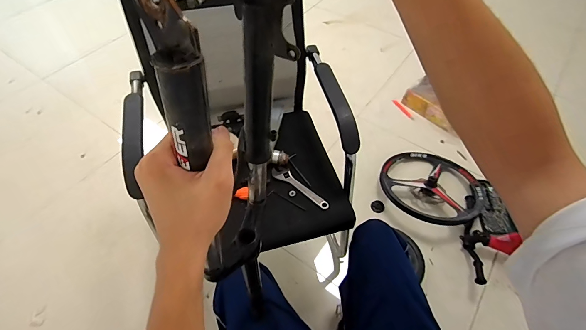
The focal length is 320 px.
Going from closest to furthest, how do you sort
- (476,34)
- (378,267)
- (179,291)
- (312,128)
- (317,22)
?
(476,34)
(179,291)
(378,267)
(312,128)
(317,22)

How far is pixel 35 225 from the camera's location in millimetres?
1343

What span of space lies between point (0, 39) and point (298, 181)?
2.44m

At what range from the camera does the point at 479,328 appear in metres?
1.00

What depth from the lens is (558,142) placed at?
261mm

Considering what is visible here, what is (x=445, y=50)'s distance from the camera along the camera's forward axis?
0.26 m

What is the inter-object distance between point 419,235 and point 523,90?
116.4cm

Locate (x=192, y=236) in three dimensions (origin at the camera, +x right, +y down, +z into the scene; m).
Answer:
(-0.084, 0.059, 0.270)

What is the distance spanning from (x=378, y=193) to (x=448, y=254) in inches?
14.04

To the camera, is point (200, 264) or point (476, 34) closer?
point (476, 34)

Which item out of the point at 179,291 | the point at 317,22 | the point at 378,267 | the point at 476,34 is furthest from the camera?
the point at 317,22

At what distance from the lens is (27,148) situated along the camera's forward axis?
1545 millimetres

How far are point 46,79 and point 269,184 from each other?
1.65 meters

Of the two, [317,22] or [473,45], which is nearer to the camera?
[473,45]

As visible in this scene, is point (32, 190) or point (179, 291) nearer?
point (179, 291)

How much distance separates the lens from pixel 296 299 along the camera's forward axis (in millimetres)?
1159

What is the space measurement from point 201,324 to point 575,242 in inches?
12.49

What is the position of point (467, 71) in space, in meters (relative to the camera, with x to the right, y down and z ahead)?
(0.138, -0.074, 0.257)

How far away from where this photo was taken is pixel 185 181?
10.43 inches

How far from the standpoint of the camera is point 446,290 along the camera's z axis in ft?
3.91

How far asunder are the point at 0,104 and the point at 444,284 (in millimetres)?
2296

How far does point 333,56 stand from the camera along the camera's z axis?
188.0 cm

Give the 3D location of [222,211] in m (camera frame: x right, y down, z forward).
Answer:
(-0.060, 0.040, 0.277)
